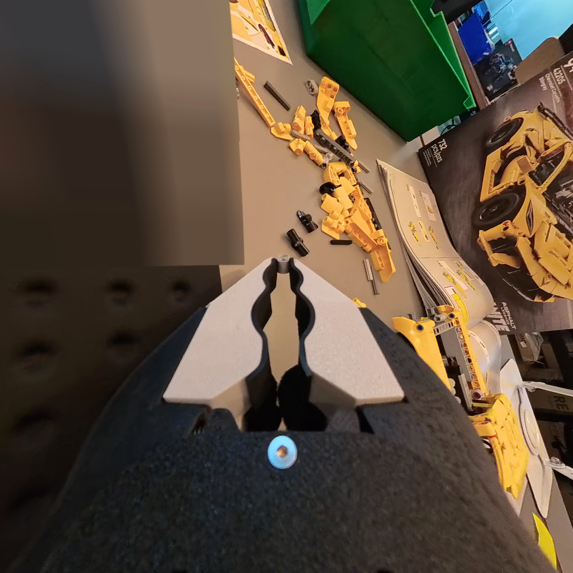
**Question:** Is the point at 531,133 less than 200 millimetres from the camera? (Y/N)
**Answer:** N

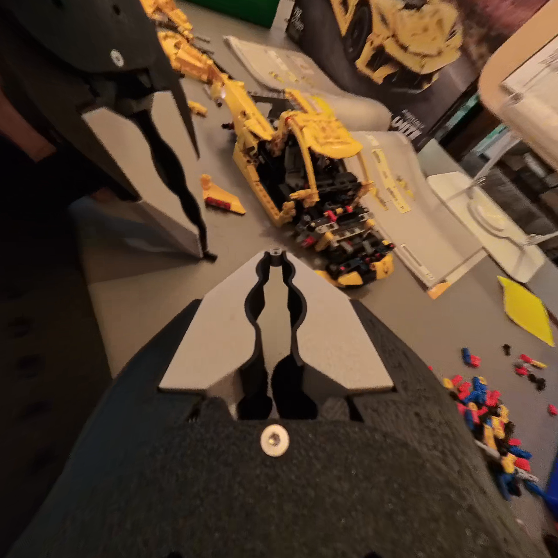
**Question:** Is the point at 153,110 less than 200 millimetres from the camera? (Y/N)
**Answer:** Y

